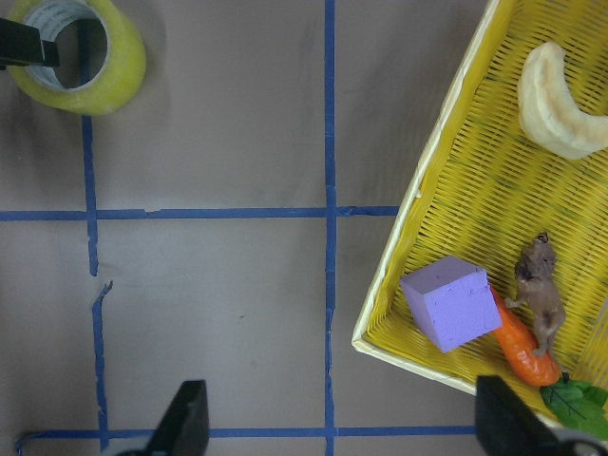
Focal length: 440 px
Robot, how far forward along the gripper's axis is the wicker basket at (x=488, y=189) from your fingertips? Reply in plain English. -> 0.292 meters forward.
What's the camera's distance to the tape? Reply in plain English. -> I'd estimate 0.399 meters.
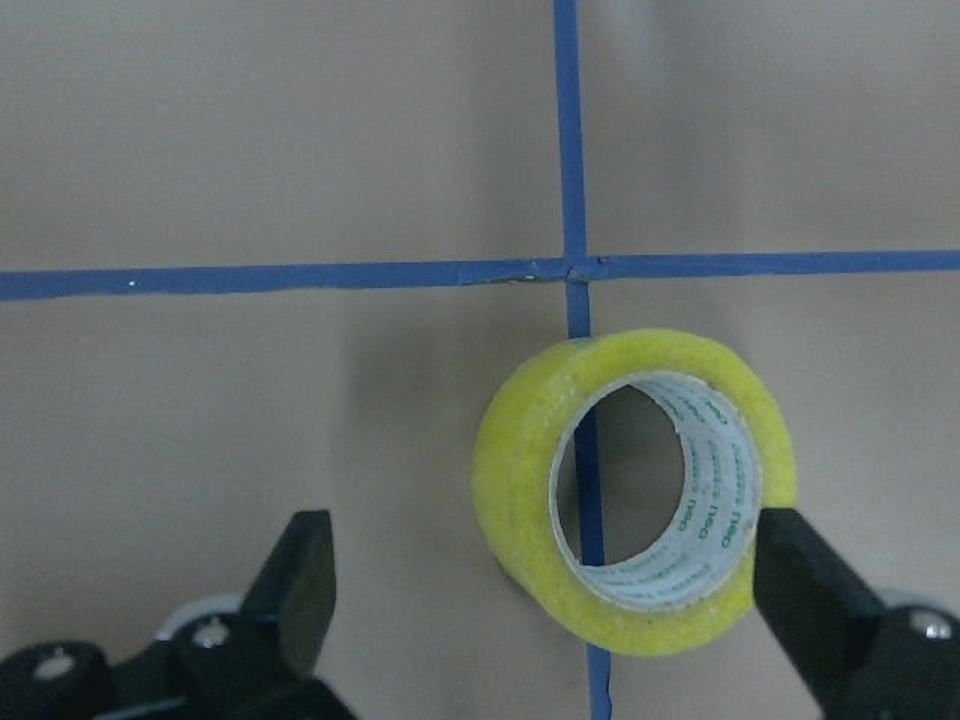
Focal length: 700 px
Robot, how far forward along the gripper's axis is the tape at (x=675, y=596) from your fingertips? Reply in plain English. -> 0.078 meters forward.
